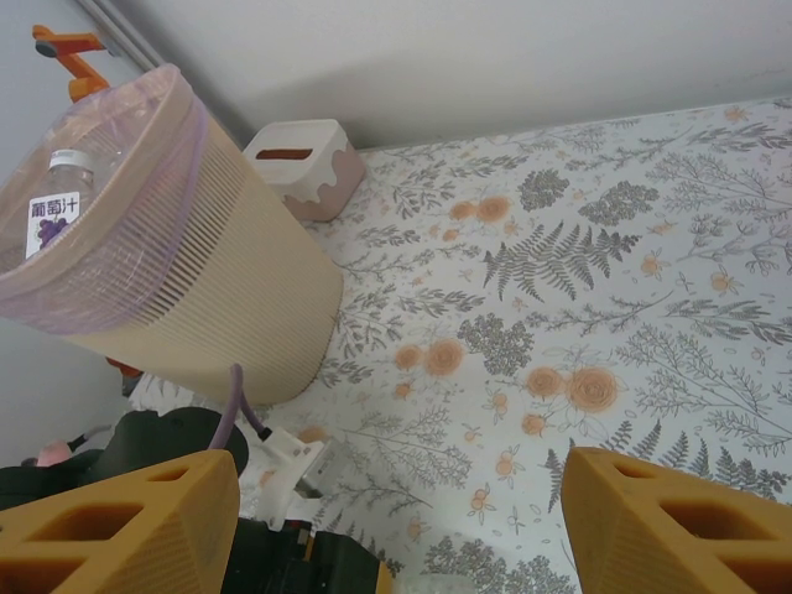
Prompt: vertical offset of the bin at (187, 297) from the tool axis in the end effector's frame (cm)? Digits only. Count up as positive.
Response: -11.1

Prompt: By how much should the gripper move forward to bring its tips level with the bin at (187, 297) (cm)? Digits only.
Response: 30.0

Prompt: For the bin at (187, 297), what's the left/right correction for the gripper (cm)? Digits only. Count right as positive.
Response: -17.8

